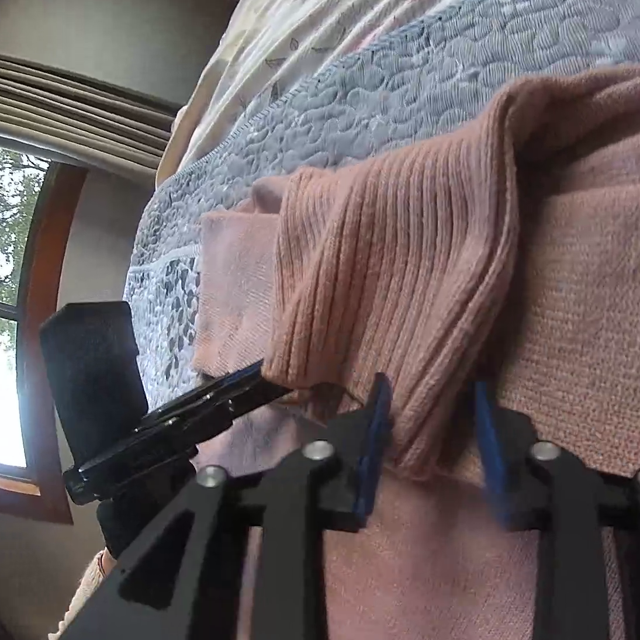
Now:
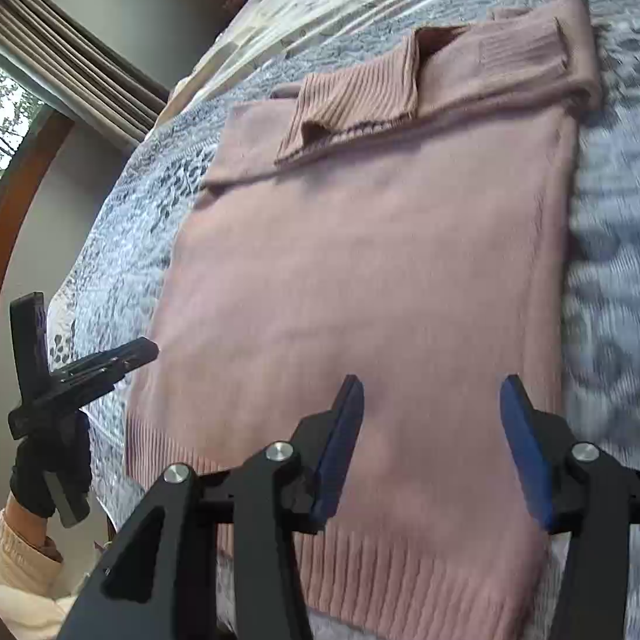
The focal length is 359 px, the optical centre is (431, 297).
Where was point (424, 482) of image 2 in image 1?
out of view
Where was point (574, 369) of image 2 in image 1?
out of view
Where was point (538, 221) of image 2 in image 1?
out of view
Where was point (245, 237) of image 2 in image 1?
hidden
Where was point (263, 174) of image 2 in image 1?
hidden
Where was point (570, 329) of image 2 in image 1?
out of view
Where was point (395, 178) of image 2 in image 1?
[482, 599]
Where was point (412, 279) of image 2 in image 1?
out of view
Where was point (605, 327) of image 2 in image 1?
out of view
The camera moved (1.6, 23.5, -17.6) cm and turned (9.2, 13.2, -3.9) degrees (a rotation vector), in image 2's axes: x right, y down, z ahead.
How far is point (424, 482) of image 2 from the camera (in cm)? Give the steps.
Same point in image 1: out of view, so can't triangulate
Depth by eye ~ 16.8 cm
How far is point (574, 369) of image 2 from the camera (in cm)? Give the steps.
Same point in image 1: out of view, so can't triangulate
Depth by eye ~ 15.9 cm
